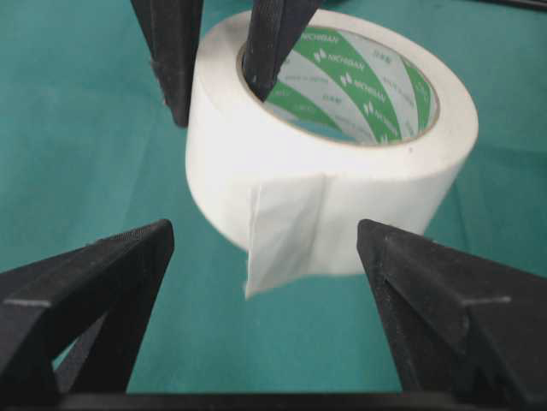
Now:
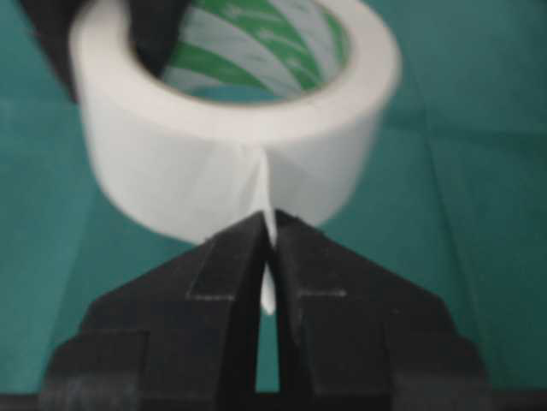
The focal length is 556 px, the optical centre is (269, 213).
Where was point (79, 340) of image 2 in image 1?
on the gripper
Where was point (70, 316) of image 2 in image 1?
hidden
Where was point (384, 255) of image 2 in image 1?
hidden
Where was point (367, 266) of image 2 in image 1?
on the gripper
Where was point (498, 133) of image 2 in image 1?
[528, 168]
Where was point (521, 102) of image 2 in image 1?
out of view
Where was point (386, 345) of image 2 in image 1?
on the gripper
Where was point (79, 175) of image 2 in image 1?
[124, 178]
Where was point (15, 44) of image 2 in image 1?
[68, 46]
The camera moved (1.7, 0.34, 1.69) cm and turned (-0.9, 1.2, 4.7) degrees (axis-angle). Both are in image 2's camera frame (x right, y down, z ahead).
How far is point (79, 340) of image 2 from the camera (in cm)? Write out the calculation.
Same point in image 1: it moves with the camera, so can't triangulate
Estimated depth ≈ 7.9 cm
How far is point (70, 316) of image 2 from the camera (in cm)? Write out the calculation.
Same point in image 1: hidden, so can't triangulate
Estimated depth ≈ 34.8 cm
